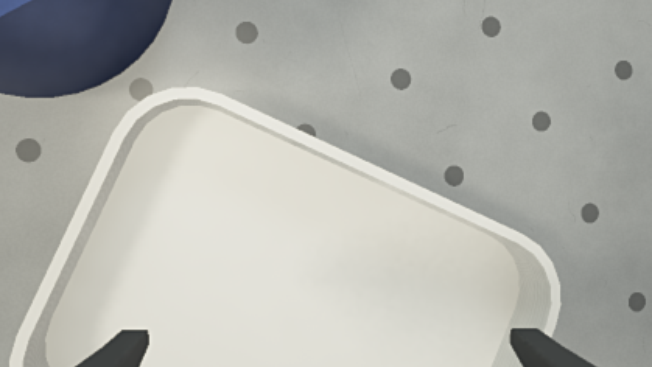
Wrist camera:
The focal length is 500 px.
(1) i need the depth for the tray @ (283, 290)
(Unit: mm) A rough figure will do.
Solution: roughly 178 millimetres
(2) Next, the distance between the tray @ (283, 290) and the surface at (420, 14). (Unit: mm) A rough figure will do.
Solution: roughly 113 millimetres
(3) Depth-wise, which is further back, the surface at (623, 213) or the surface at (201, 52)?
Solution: the surface at (623, 213)
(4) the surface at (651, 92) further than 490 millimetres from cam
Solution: nope
